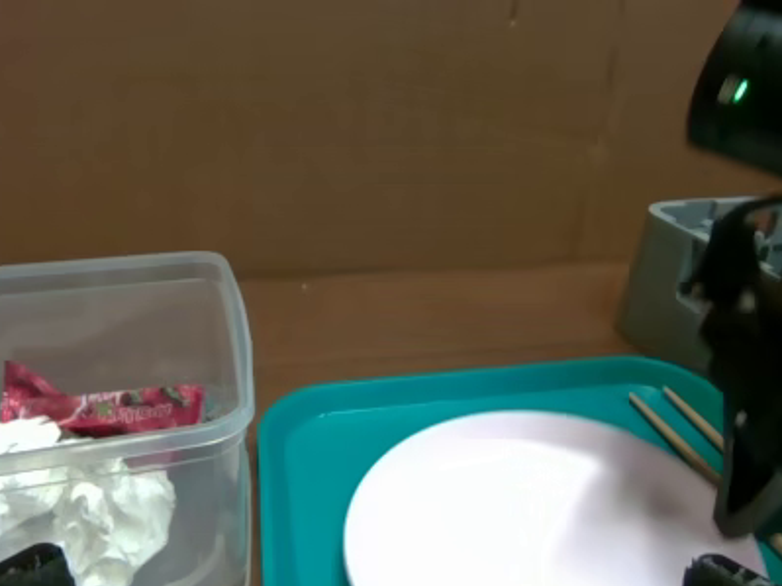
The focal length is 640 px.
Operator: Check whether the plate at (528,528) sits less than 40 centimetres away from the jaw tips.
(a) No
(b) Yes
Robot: (b)
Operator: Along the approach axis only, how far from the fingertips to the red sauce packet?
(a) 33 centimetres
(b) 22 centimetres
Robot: (b)
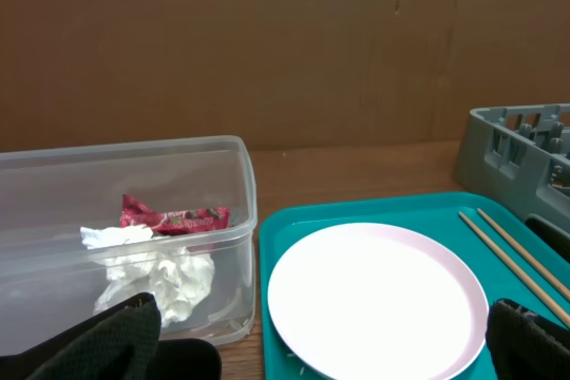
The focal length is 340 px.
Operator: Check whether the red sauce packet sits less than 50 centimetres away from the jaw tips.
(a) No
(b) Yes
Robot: (b)
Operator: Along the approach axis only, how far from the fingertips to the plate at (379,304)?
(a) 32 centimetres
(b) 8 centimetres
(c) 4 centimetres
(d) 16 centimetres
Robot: (d)
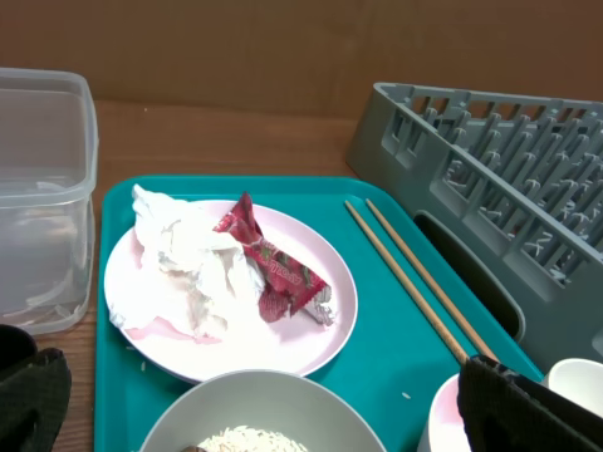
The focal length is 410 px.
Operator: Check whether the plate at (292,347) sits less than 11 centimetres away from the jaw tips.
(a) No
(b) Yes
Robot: (a)
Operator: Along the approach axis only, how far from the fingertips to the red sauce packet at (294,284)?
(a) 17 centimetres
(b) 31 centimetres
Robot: (a)
